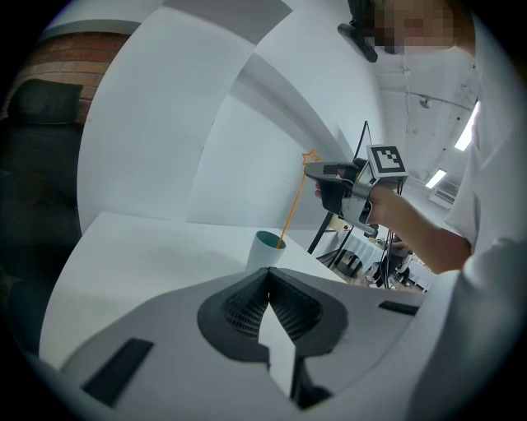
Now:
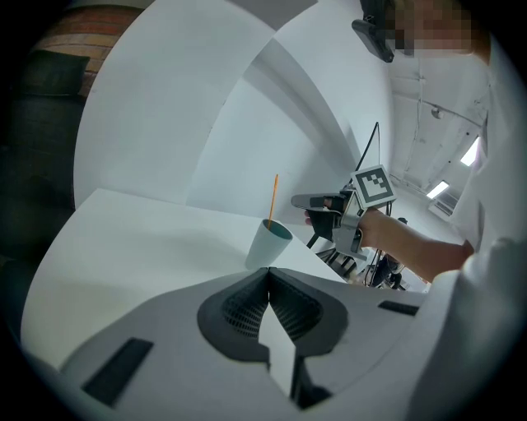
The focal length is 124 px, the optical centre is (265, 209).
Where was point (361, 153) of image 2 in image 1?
[354, 152]
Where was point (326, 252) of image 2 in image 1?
[329, 255]
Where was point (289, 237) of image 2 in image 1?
[283, 246]
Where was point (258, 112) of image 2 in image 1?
[247, 125]
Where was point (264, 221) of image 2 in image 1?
[259, 234]
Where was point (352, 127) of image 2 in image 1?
[342, 129]
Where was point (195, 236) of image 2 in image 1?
[196, 251]
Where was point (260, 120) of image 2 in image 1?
[251, 133]
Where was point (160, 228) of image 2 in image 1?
[163, 245]
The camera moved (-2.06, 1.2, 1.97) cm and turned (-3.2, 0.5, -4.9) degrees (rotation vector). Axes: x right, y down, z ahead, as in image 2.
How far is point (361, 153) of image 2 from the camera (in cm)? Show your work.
Match in image 1: (354, 152)
Lens distortion: too large to triangulate
Depth ≈ 99.5 cm
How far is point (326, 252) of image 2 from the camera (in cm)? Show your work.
Match in image 1: (329, 255)
Lens distortion: too large to triangulate
Depth ≈ 251.6 cm
